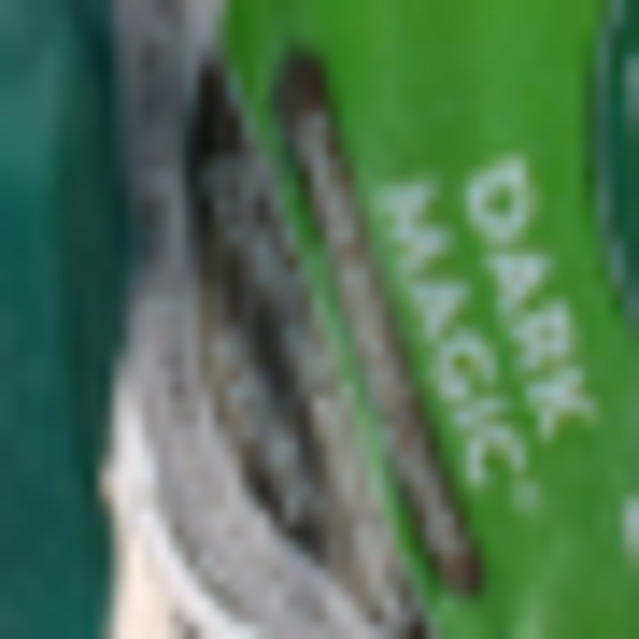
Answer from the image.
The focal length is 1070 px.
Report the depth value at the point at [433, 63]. around 102 millimeters
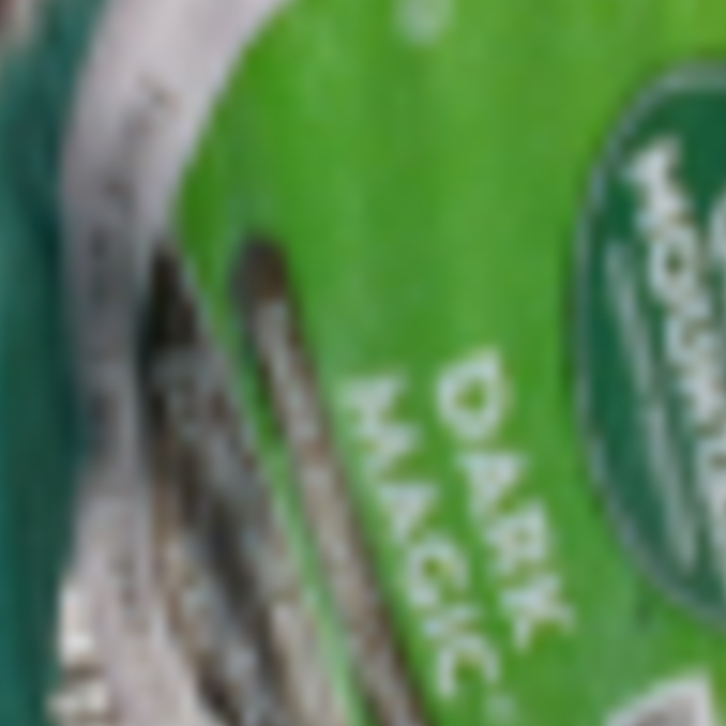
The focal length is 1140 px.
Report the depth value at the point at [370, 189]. around 101 millimeters
